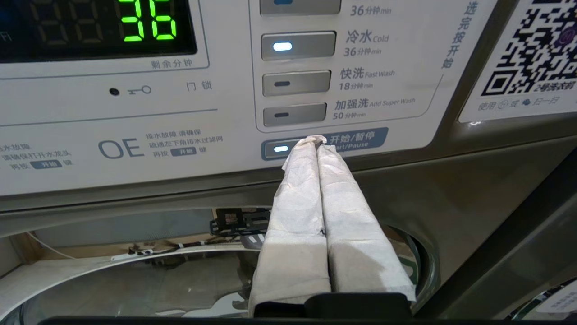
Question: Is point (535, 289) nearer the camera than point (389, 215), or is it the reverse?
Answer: Point (389, 215)

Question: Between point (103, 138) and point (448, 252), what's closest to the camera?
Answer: Point (103, 138)

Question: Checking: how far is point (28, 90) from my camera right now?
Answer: Roughly 99 mm

